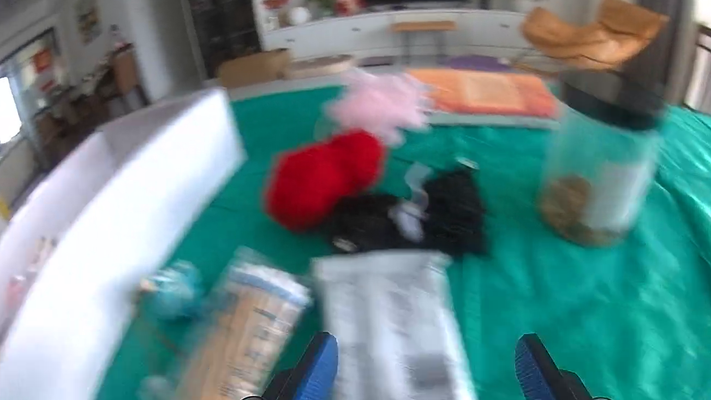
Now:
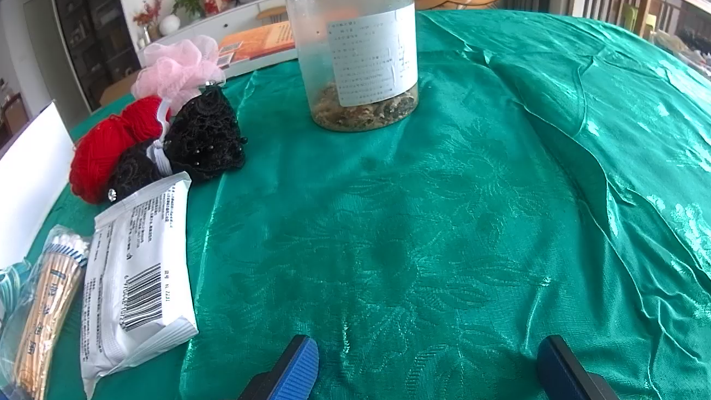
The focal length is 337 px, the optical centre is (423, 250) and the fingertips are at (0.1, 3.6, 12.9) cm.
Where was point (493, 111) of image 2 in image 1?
[678, 249]
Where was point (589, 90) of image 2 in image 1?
out of view
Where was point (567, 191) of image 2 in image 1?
out of view
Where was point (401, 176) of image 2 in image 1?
[627, 307]
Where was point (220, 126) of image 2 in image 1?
[476, 212]
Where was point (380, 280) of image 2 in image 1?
[621, 396]
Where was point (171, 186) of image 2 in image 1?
[431, 264]
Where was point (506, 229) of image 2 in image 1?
[687, 364]
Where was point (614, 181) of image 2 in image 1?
out of view
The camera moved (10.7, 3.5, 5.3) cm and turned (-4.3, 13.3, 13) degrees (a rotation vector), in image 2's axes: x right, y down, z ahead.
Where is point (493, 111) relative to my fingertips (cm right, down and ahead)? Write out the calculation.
Match in image 1: (678, 249)
Lens distortion: too large to triangulate
Estimated depth ≈ 22.4 cm
Right of the camera ≈ 5.0 cm
Down from the camera ≈ -10.0 cm
From the fingertips = (right, down, depth) − fingertips = (5.0, -10.0, 22.4) − (0.1, 3.6, 12.9) = (4.9, -13.6, 9.5) cm
If I closed now, would that point be between the fingertips? no
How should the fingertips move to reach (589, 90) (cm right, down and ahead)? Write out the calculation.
Match in image 1: out of view, so can't triangulate
Estimated depth ≈ 25.6 cm
Right of the camera ≈ 15.1 cm
Down from the camera ≈ -14.7 cm
From the fingertips = (right, down, depth) − fingertips = (15.1, -14.7, 25.6) − (0.1, 3.6, 12.9) = (15.0, -18.3, 12.7) cm
If I closed now, would that point be between the fingertips? no
